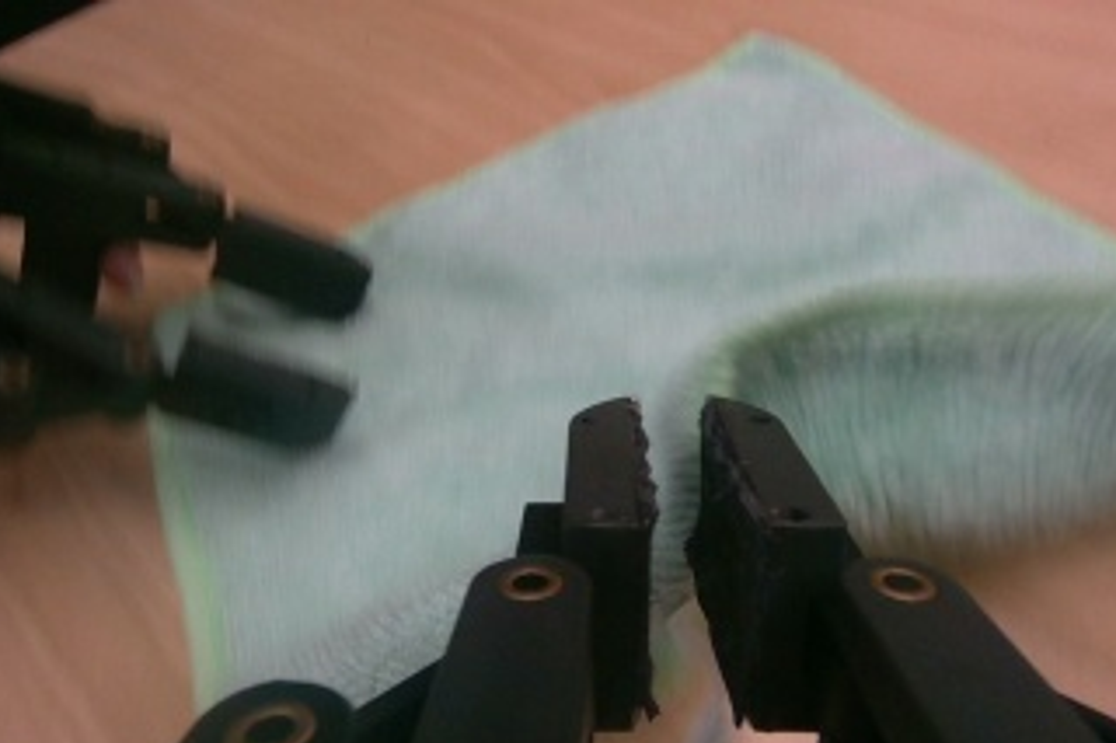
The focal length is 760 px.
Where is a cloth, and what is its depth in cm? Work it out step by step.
Location: (615, 270)
Opposite edges: (162, 486), (1072, 216)
Apparent size = sqrt((1072 - 162)^2 + (486 - 216)^2) = 949 px
Actual size: about 25.9 cm
Depth = focal length * actual size / apparent size = 760 * 25.9 / 949 = 20.7 cm
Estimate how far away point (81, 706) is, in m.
0.17
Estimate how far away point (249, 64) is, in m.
0.34
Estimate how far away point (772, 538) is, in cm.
7.4
